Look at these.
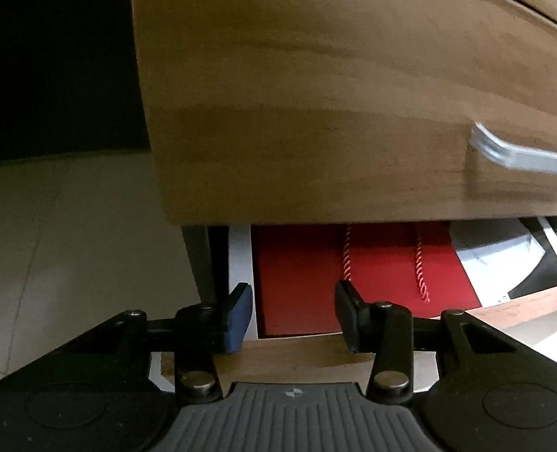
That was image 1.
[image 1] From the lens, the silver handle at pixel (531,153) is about 14 centimetres away.
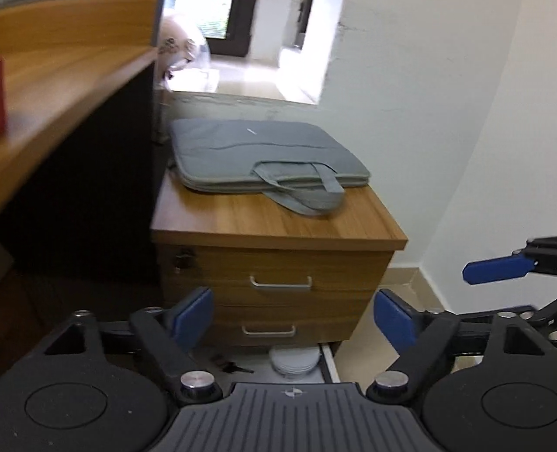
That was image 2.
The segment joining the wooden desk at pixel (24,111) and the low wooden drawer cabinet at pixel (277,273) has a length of 41 centimetres.
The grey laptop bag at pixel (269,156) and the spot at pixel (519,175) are 74 centimetres apart.
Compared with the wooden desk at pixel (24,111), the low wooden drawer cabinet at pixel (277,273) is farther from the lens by 29 centimetres.
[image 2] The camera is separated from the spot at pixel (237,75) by 100 centimetres.
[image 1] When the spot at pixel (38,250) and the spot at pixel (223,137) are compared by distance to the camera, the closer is the spot at pixel (223,137).
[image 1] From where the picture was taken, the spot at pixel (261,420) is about 5 centimetres away.
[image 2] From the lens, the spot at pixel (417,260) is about 122 centimetres away.
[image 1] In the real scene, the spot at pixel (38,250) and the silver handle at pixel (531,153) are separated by 69 centimetres, point to point.
